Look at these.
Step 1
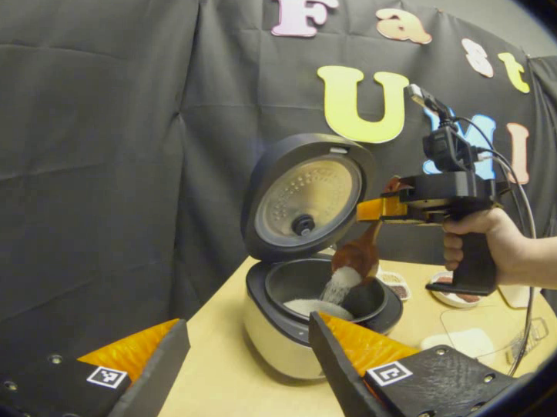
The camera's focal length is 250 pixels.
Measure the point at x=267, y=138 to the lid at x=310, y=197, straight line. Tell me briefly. Roughly 52.2 cm in a straight line.
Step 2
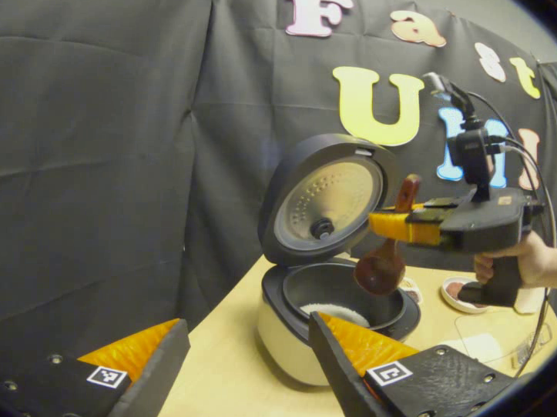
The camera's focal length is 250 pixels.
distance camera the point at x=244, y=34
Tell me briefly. I'd say 77.1 cm.
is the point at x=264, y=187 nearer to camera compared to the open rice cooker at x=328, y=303 No
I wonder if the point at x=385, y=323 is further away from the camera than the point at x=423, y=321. No
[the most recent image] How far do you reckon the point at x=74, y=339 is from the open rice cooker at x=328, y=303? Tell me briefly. Looks like 78.0 cm.
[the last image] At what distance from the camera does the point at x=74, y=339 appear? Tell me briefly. Roughly 46.5 cm.
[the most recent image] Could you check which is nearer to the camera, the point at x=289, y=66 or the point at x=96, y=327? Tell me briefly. The point at x=96, y=327 is closest.
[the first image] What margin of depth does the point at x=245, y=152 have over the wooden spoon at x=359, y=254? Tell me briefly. By about 52.7 cm.
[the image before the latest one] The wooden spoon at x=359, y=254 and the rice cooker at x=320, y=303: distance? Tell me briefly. Approximately 21.1 cm.
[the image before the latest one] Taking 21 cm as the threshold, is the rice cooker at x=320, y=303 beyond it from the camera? Yes
